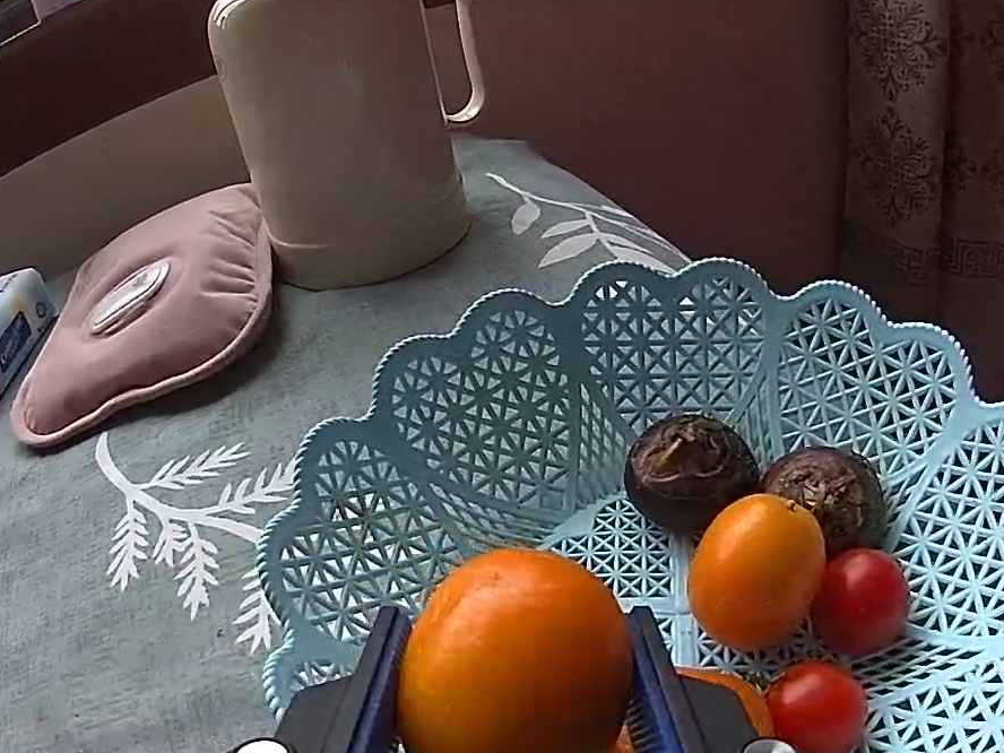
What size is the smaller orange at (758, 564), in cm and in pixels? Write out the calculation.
Real size ≈ 4.1 cm
Opposite edges: (721, 644), (789, 500)
Apparent size = sqrt((789 - 721)^2 + (644 - 500)^2) = 159 px
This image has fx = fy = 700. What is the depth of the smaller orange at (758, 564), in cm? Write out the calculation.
Distance = focal length * real size / apparent size = 700 * 4.1 / 159 = 18.1 cm
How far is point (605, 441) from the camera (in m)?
0.243
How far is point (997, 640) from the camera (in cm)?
14.3
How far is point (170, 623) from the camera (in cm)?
22.6
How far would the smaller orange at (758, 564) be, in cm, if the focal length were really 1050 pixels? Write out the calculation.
Distance = focal length * real size / apparent size = 1050 * 4.1 / 159 = 27.1 cm
